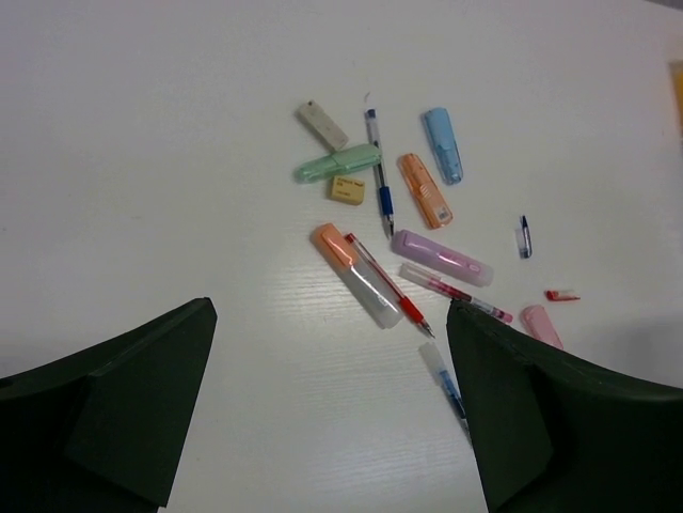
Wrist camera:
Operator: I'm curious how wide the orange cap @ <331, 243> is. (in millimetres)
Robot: About 25 mm, judging by the image.
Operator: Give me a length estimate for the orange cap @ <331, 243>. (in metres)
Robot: It's 0.048 m long.
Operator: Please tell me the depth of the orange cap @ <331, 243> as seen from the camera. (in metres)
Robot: The orange cap @ <331, 243> sits about 0.390 m away.
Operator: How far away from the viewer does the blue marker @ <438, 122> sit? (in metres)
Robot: I'd say 0.454 m.
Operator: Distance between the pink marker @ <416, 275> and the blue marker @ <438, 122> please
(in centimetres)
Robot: Looks like 16.9 cm.
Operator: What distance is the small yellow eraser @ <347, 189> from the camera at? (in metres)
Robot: Looks like 0.406 m.
